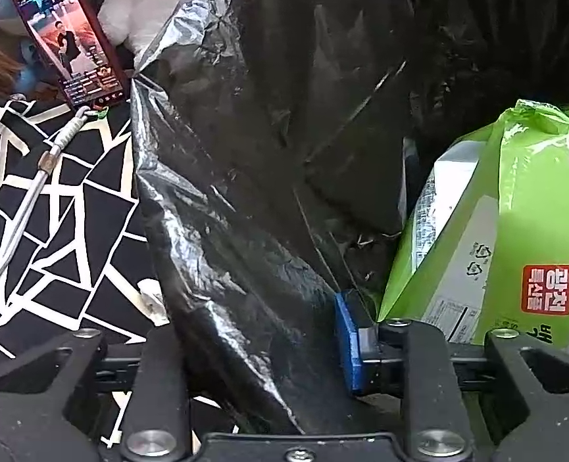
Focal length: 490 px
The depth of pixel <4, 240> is 422 mm.
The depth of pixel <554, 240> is 150 mm.
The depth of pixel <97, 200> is 424 mm.
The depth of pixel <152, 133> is 116 mm.
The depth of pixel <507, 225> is 157 mm.
